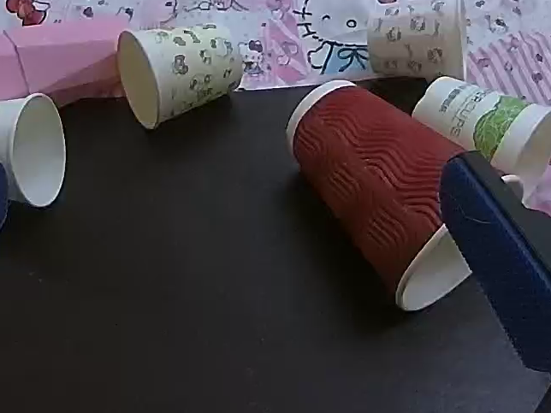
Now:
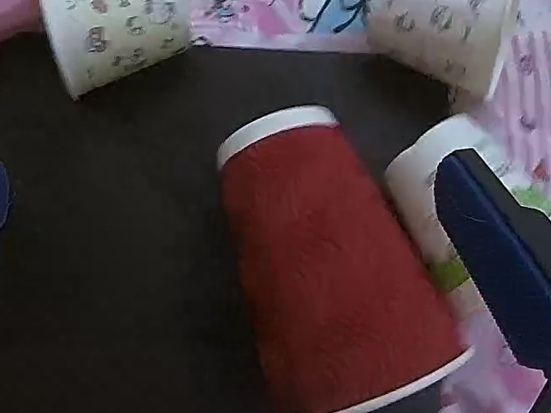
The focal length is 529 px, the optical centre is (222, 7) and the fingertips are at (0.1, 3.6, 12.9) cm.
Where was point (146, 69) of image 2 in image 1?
[210, 101]
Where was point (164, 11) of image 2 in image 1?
[224, 48]
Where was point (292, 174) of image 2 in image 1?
[353, 109]
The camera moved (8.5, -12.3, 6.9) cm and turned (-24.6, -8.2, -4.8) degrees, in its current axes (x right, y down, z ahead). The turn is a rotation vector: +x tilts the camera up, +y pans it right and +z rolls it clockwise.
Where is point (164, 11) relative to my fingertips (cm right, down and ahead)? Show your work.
In image 1: (224, 48)
Lens distortion: small
Without the rotation = (224, 48) rotated by (24.6, 8.2, 4.8) degrees = (310, -185)
Disparity in y = -185 − 11 = -196 px
Pixels from centre = -185 − 7 = -192 px
Depth = (focal length × move down − pixels from centre × move ahead) ÷ disparity = (529 × (-12.3) − (-192) × 6.9) ÷ (-196) = (-6506.7 − (-1324.8)) ÷ (-196) = -5181.9 ÷ (-196) = 26.4 cm
Right of the camera = (x − centre x) × depth ÷ focal length = (164 − 222) × 26.4 ÷ 529 = -2.9 cm
Down from the camera = (y − centre y) × depth ÷ focal length = (11 − 7) × 26.4 ÷ 529 = 0.2 cm
Offset = (right, down, depth) − fingertips = (-2.9, 0.2, 26.4) − (0.1, 3.6, 12.9) = (-3.0, -3.4, 13.5) cm
Between the fingers? no
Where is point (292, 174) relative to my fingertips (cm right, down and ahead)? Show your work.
In image 1: (353, 109)
Lens distortion: small
Without the rotation = (353, 109) rotated by (24.6, 8.2, 4.8) degrees = (439, -108)
Disparity in y = -108 − 174 = -282 px
Pixels from centre = -108 − 7 = -115 px
Depth = (focal length × move down − pixels from centre × move ahead) ÷ disparity = (529 × (-12.3) − (-115) × 6.9) ÷ (-282) = (-6506.7 − (-793.5)) ÷ (-282) = -5713.2 ÷ (-282) = 20.3 cm
Right of the camera ≈ 2.8 cm
Down from the camera ≈ 6.7 cm
Offset = (right, down, depth) − fingertips = (2.8, 6.7, 20.3) − (0.1, 3.6, 12.9) = (2.7, 3.1, 7.4) cm
Between the fingers? no
